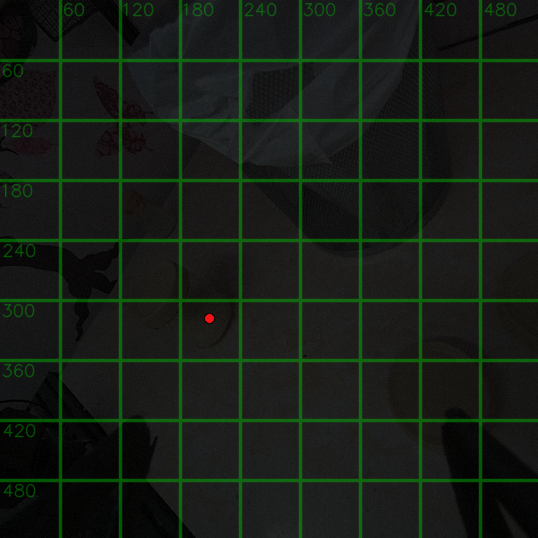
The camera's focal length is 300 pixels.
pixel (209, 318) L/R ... Left
